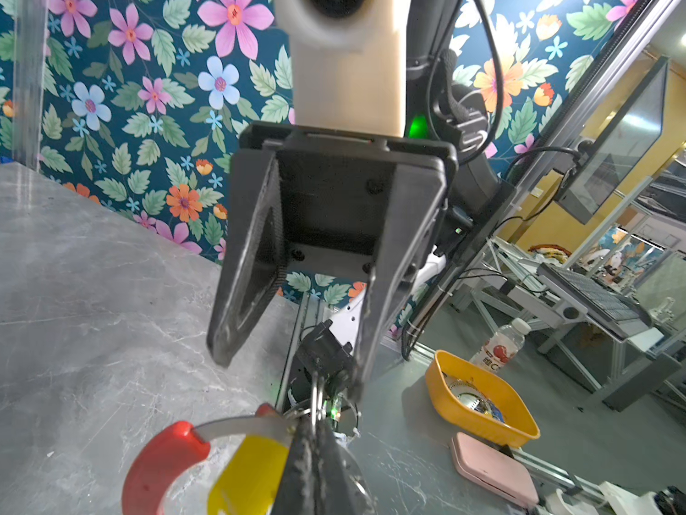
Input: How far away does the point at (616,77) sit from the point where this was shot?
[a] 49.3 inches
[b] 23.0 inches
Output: b
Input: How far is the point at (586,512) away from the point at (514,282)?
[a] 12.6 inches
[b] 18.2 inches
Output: b
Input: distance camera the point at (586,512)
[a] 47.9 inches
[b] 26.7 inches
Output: b
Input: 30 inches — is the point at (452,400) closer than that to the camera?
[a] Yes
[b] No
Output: a
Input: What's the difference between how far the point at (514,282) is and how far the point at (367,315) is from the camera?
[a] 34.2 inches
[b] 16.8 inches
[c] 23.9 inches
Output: c
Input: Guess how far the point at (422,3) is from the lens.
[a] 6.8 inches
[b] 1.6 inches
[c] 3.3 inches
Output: a
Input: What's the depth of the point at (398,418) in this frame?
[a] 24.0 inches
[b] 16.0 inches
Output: a
